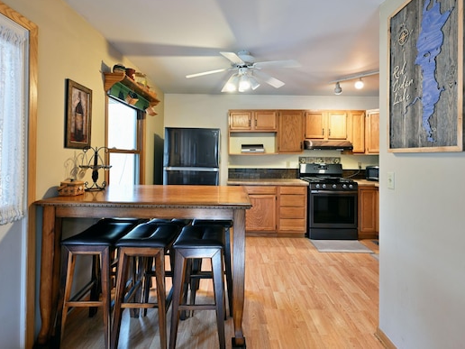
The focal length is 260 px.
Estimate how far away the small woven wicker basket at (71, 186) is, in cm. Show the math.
Endpoints: (57, 187), (84, 187)
Actual size ≈ 19.3 cm
Apparent size = 84 − 57 = 27 px
Depth = focal length × actual size ÷ apparent size = 260 × 19.3 ÷ 27 = 185.9 cm
